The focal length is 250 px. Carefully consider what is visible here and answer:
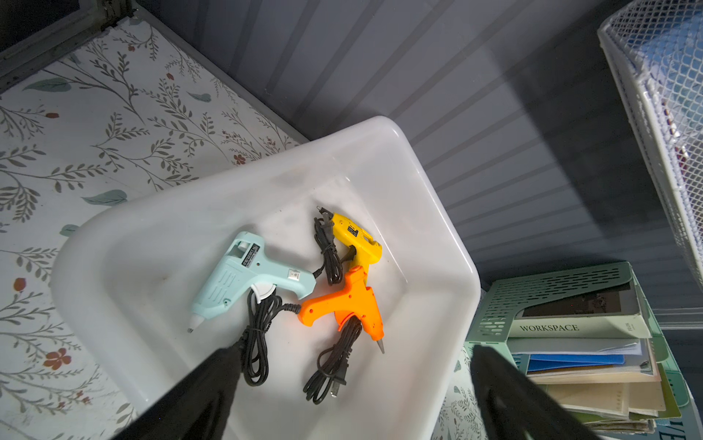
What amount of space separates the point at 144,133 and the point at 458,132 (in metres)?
0.419

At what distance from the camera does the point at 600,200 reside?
41.6 centimetres

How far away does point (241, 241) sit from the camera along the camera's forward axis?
0.966 feet

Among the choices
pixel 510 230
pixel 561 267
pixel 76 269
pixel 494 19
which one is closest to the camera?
pixel 76 269

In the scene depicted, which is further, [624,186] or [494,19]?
[624,186]

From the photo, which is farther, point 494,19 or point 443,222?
point 443,222

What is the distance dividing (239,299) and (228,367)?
0.734 ft

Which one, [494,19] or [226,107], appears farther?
[226,107]

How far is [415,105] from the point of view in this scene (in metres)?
0.369

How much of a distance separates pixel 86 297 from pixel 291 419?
246mm

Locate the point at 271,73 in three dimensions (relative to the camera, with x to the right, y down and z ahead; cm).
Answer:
(-12.3, -21.3, 38.4)

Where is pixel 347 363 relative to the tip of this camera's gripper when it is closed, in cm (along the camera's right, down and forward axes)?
(-0.5, 12.8, 23.3)

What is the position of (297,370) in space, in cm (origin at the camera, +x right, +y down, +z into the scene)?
(-6.7, 17.6, 30.7)

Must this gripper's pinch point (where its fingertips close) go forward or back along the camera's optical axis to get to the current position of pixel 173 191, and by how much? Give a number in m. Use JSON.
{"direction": "forward", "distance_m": 0.078}

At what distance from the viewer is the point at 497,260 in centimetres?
62.2

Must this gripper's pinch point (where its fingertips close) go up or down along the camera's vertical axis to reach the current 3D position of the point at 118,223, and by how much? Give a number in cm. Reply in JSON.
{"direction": "up", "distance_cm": 4.8}

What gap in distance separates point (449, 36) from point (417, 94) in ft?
0.243

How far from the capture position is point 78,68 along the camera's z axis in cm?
26.3

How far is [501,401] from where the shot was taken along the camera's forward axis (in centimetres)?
7.8

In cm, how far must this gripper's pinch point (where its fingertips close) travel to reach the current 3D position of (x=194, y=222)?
17.7

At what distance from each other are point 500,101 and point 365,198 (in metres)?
0.245

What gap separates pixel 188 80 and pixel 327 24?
0.198 m

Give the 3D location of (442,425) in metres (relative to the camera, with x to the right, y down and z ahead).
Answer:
(0.160, 0.335, 0.428)

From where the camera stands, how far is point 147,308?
241 millimetres

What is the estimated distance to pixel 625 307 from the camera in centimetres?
41.4

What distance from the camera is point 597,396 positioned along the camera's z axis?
0.451 m

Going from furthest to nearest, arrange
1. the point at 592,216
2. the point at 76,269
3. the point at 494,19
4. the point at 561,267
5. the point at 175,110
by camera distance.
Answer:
the point at 561,267
the point at 592,216
the point at 175,110
the point at 494,19
the point at 76,269
